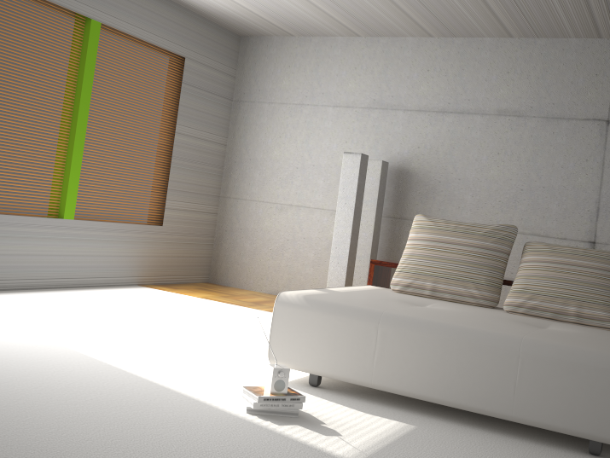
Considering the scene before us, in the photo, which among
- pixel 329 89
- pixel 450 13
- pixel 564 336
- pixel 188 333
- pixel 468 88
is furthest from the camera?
pixel 329 89

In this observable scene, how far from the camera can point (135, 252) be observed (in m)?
8.15

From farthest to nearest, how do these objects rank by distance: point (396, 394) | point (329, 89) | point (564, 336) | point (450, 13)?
point (329, 89), point (450, 13), point (396, 394), point (564, 336)

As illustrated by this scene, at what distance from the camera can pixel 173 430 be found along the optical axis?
3.31 meters

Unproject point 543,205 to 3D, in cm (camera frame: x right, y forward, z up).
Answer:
(244, 772, 25)

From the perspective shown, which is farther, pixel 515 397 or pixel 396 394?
pixel 396 394

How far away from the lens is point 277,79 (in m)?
9.18

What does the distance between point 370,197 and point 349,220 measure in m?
0.66

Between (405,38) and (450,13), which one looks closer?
(450,13)

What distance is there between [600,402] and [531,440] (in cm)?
42

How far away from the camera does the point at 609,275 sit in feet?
16.3

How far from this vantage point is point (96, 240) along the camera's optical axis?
299 inches

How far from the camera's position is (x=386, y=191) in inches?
334

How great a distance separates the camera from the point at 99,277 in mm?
7706

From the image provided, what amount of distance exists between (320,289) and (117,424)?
2006 millimetres

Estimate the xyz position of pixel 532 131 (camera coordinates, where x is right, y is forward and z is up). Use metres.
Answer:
(2.36, 7.79, 1.01)

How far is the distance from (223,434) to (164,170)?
5.80 metres

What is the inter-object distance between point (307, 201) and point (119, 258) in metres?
2.30

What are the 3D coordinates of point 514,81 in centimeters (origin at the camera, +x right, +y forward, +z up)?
(221, 789, 156)

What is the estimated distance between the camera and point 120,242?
7.92 metres

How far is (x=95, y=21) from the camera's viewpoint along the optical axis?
7.17 m

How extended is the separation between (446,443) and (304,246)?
17.6 feet

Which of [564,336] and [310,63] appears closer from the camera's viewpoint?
[564,336]
